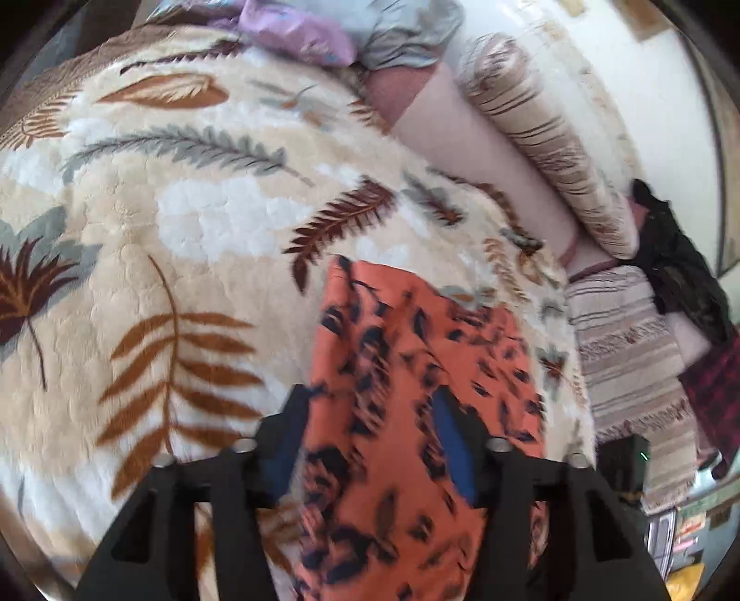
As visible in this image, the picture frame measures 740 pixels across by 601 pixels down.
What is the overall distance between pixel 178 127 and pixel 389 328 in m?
0.267

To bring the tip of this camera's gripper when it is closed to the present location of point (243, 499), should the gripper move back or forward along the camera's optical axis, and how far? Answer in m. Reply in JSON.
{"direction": "back", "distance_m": 0.075}

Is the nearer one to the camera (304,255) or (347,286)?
(347,286)

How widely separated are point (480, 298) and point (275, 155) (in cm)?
31.2

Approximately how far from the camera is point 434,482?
141 mm

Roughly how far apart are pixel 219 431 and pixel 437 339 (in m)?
0.153

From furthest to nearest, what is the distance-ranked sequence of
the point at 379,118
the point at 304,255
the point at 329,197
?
1. the point at 379,118
2. the point at 329,197
3. the point at 304,255

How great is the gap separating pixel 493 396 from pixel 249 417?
0.611ft

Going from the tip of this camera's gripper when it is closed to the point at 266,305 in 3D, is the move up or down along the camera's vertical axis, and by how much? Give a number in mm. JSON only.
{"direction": "up", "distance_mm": 43}

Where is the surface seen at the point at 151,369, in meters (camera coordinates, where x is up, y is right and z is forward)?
(-0.026, -0.110, 0.112)

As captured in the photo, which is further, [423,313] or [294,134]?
[294,134]

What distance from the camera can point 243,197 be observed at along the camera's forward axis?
0.653 ft

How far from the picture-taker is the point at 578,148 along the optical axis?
405mm

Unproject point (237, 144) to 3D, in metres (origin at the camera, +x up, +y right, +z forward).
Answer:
(0.167, -0.126, 0.215)

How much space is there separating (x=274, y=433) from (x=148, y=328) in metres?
0.098

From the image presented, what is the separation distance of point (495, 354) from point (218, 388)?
0.225m

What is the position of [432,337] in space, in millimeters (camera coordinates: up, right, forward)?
(-14, 45, 196)

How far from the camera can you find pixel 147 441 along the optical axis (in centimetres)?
9.6

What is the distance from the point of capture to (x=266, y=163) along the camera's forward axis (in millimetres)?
227

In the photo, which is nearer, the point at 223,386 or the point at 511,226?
the point at 223,386

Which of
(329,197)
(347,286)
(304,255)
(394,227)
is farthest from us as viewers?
(394,227)

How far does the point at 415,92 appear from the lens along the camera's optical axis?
43.2cm

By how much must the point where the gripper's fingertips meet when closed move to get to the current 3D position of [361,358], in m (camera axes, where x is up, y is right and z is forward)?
(0.011, -0.004, 0.028)

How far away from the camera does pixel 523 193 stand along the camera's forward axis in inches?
22.81

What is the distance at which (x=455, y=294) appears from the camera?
332mm

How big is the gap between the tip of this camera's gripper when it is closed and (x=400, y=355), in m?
0.046

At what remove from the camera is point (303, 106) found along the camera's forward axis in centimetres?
31.4
